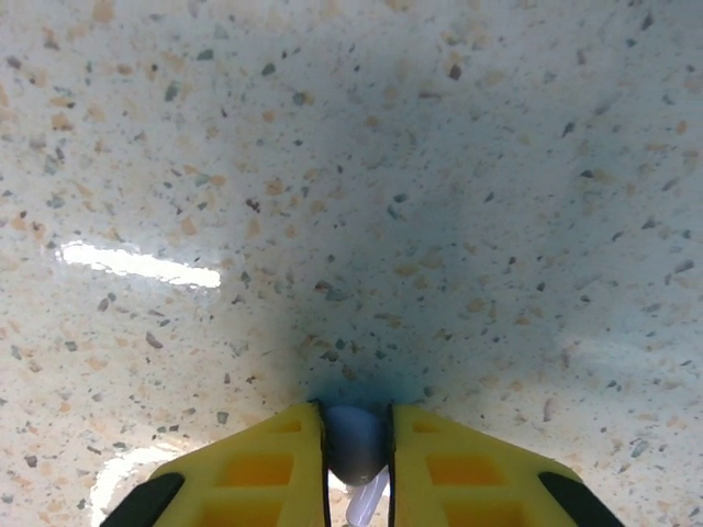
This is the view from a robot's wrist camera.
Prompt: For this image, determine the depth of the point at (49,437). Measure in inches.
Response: 3.7 in

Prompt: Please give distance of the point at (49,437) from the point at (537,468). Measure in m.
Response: 0.100 m

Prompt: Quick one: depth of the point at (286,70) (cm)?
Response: 6.8 cm

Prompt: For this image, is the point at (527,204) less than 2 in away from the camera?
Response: No

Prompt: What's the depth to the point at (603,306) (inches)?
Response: 3.3 in

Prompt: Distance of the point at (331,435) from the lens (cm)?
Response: 8.7 cm

